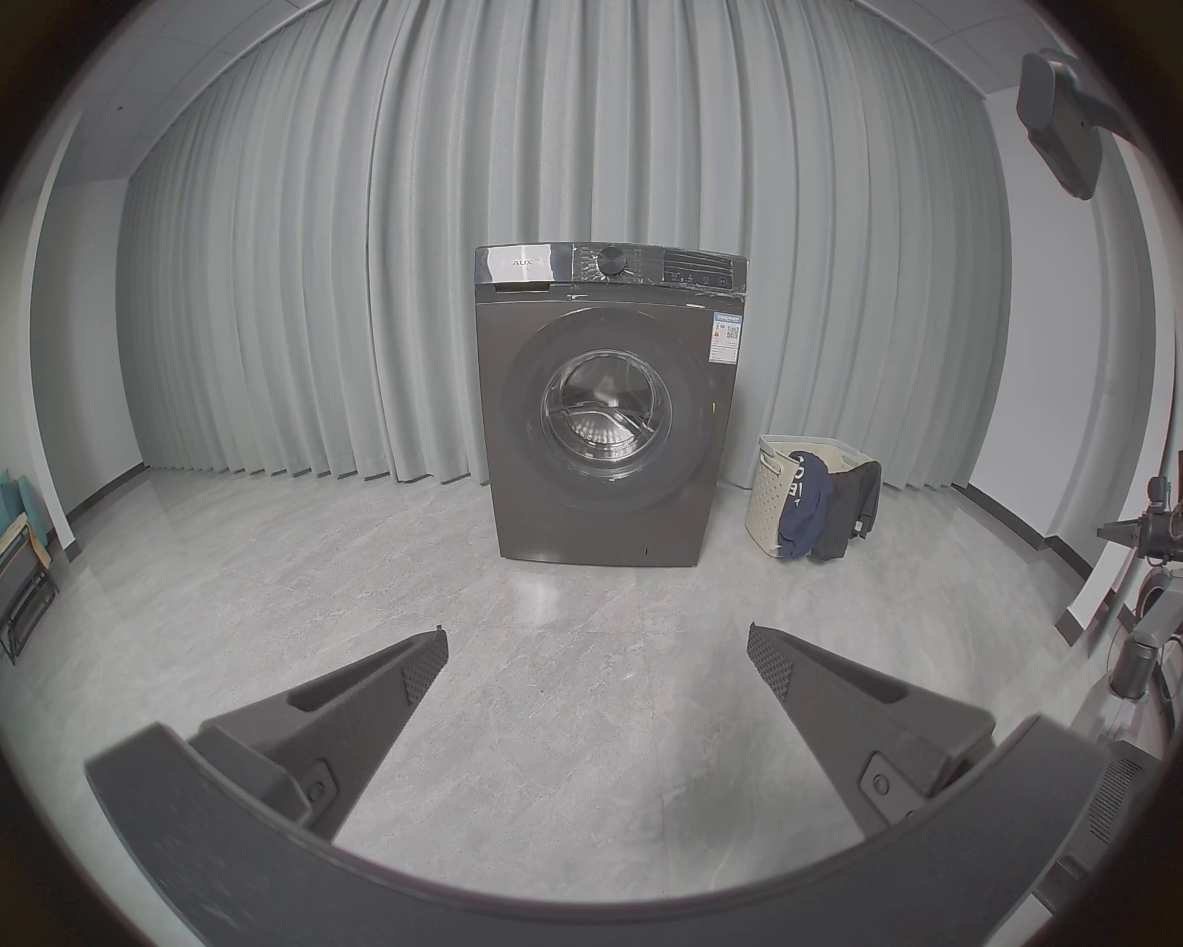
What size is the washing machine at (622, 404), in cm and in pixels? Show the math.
Real size ≈ 58.7 cm
Opposite edges: (482, 400), (730, 408)
Size in the image = √((730 − 482)² + (408 − 400)²) = 248 px
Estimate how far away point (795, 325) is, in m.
1.121
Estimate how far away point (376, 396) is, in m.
1.192
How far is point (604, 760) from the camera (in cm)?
45.6
